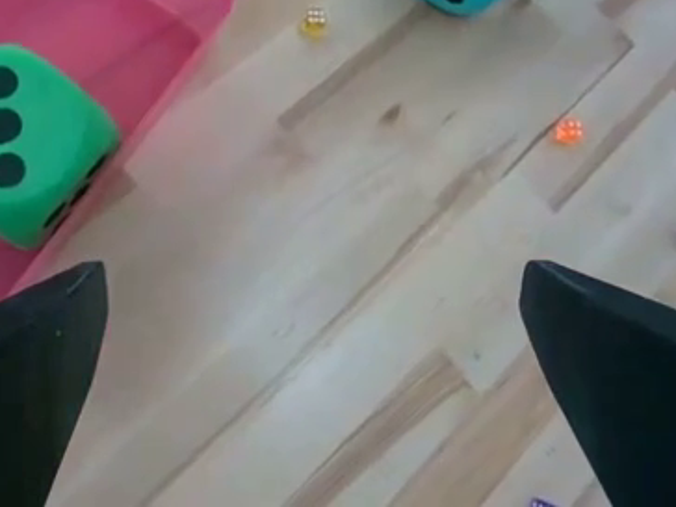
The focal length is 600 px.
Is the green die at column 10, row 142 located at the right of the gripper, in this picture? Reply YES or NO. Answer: NO.
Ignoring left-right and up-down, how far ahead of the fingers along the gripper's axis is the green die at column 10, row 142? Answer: About 17.3cm.
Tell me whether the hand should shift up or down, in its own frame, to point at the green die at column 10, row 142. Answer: Down.
